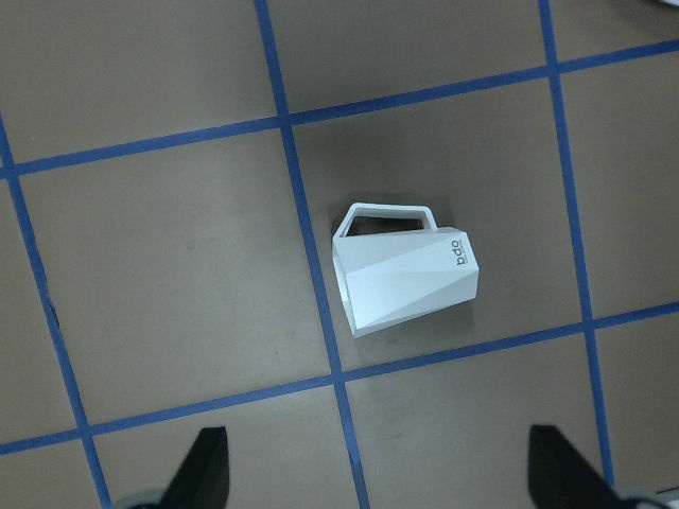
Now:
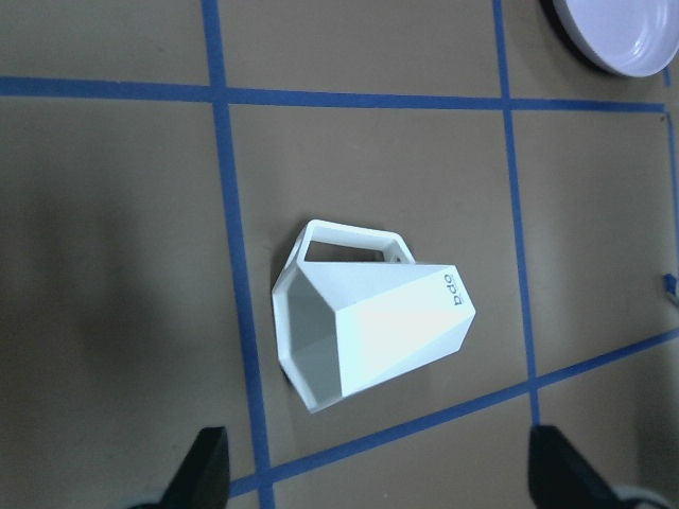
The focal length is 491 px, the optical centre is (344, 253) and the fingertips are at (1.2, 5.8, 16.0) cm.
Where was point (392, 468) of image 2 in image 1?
[439, 381]
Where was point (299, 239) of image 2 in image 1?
[345, 217]
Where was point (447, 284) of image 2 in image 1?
[453, 248]
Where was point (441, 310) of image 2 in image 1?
[444, 269]
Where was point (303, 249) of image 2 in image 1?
[344, 226]
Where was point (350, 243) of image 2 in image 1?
[391, 215]
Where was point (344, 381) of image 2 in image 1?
[356, 321]
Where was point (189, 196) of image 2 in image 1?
[271, 195]
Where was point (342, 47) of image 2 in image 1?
[380, 59]
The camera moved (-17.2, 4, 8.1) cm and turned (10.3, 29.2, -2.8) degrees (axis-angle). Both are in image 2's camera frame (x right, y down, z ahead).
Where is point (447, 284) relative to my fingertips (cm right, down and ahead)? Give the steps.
Same point in image 1: (453, 248)
Lens distortion: small
Without the rotation = (453, 248) rotated by (-10.3, -29.2, 2.8) degrees = (194, 339)
Parallax in x = 194 − 447 = -253 px
Pixels from centre = 194 − 344 = -150 px
Depth = (focal length × move right − pixels from centre × move ahead) ÷ parallax = (491 × (-17.2) − (-150) × 8.1) ÷ (-253) = (-8445.2 − (-1215)) ÷ (-253) = -7230.2 ÷ (-253) = 28.6 cm
Right of the camera = (x − centre x) × depth ÷ focal length = (447 − 344) × 28.6 ÷ 491 = 6.0 cm
Down from the camera = (y − centre y) × depth ÷ focal length = (284 − 253) × 28.6 ÷ 491 = 1.8 cm
Offset = (right, down, depth) − fingertips = (6.0, 1.8, 28.6) − (1.2, 5.8, 16.0) = (4.8, -4.0, 12.6) cm
If I closed now, would that point be between the fingertips? no
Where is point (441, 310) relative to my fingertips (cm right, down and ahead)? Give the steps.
Same point in image 1: (444, 269)
Lens distortion: small
Without the rotation = (444, 269) rotated by (-10.3, -29.2, 2.8) degrees = (183, 361)
Parallax in x = 183 − 441 = -258 px
Pixels from centre = 183 − 344 = -161 px
Depth = (focal length × move right − pixels from centre × move ahead) ÷ parallax = (491 × (-17.2) − (-161) × 8.1) ÷ (-258) = (-8445.2 − (-1304.1)) ÷ (-258) = -7141.1 ÷ (-258) = 27.7 cm
Right of the camera = (x − centre x) × depth ÷ focal length = (441 − 344) × 27.7 ÷ 491 = 5.5 cm
Down from the camera = (y − centre y) × depth ÷ focal length = (310 − 253) × 27.7 ÷ 491 = 3.2 cm
Offset = (right, down, depth) − fingertips = (5.5, 3.2, 27.7) − (1.2, 5.8, 16.0) = (4.3, -2.6, 11.7) cm
If I closed now, would that point be between the fingertips? no
